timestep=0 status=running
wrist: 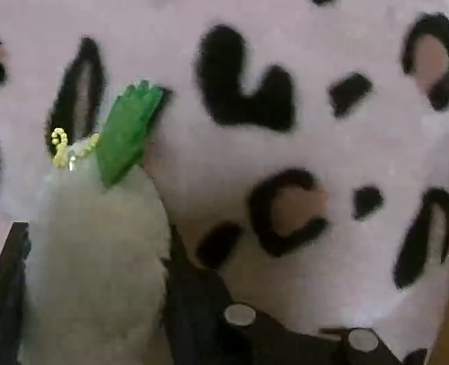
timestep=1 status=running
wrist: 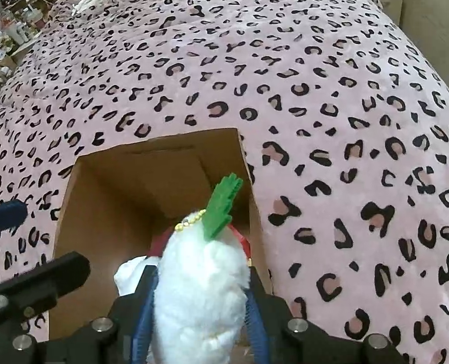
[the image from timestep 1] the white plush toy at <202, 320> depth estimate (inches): 3
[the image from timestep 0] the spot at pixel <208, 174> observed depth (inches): 6
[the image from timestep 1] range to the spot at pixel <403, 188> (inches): 12
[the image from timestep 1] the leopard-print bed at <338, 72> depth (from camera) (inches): 17
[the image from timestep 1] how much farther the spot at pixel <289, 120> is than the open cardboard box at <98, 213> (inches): 6
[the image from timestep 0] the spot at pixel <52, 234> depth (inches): 4
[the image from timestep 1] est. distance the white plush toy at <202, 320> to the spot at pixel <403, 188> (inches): 13
